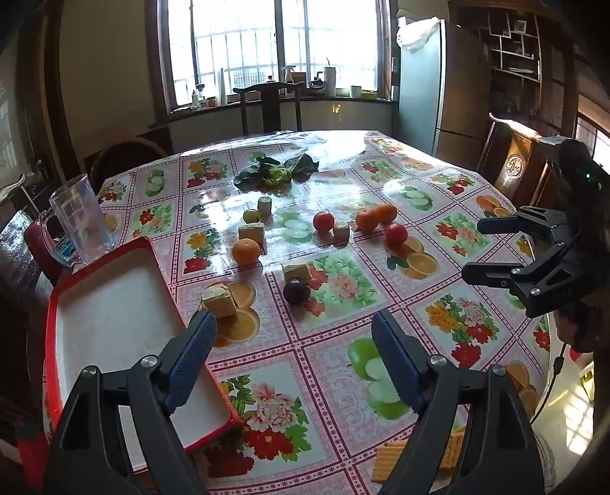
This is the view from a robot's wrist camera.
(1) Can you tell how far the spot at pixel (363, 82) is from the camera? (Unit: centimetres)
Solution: The depth is 149.9 centimetres.
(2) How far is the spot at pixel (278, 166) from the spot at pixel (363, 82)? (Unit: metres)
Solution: About 1.680 metres.
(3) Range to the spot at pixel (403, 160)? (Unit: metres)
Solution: 0.524 metres or so.
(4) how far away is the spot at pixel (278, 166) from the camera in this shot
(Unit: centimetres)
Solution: About 48.8 centimetres from the camera.
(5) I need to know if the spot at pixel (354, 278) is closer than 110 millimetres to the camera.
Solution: No
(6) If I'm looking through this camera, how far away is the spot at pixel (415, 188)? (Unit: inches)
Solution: The depth is 16.4 inches.
